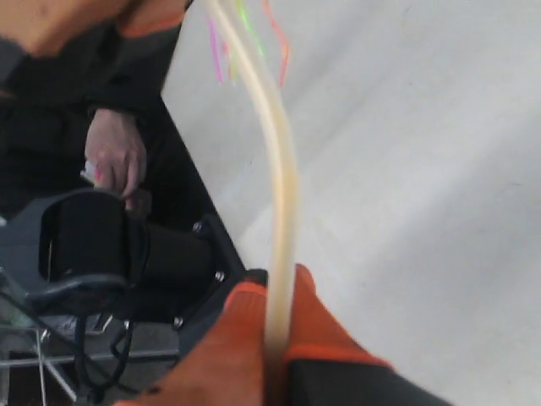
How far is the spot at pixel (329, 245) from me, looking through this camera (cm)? Roughly 41.5 centimeters
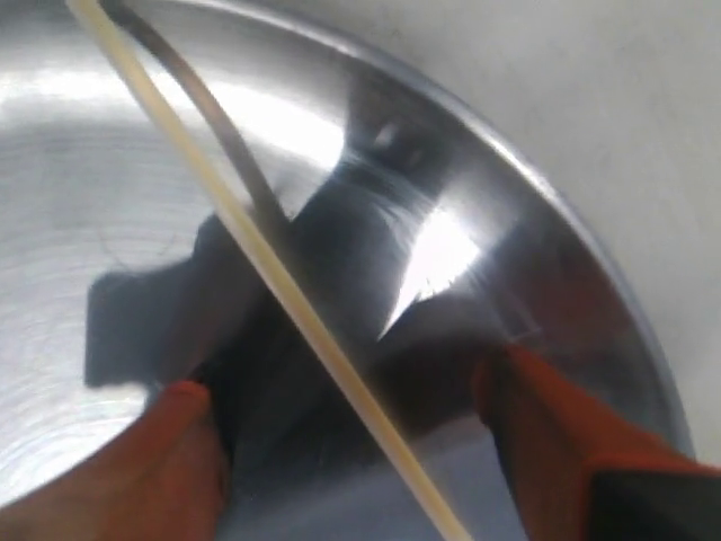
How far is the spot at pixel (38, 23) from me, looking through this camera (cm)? Roughly 11.6 centimeters
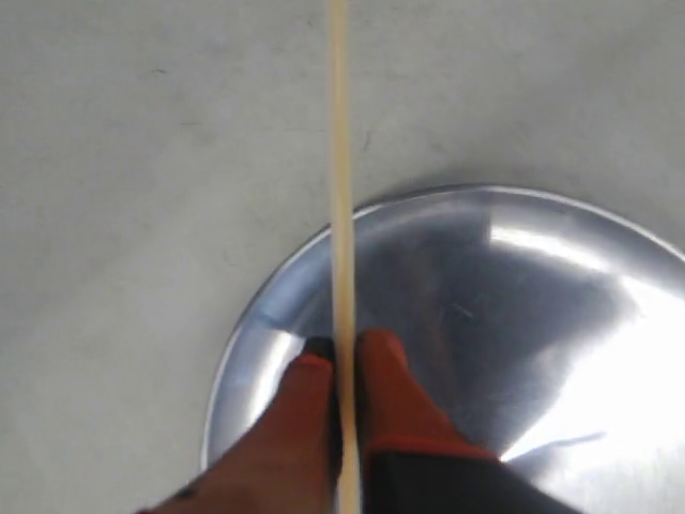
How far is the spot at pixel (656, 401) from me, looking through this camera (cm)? Roughly 23.6 centimeters
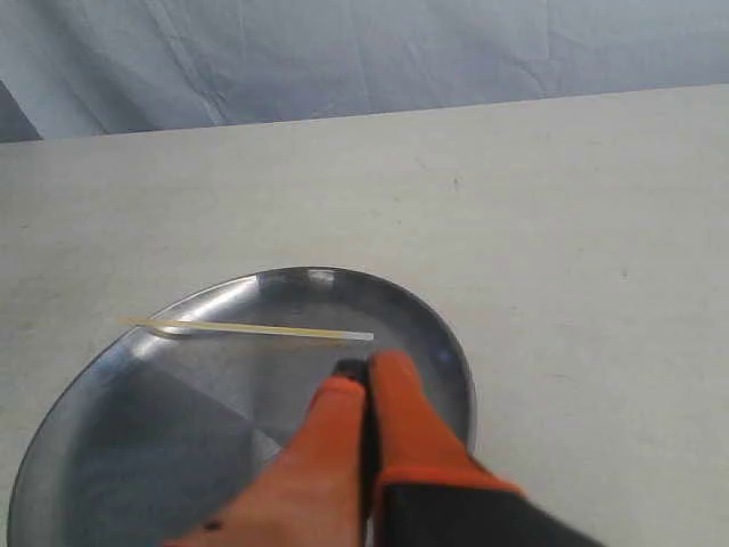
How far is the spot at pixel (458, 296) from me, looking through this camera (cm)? Roughly 41.2 centimeters
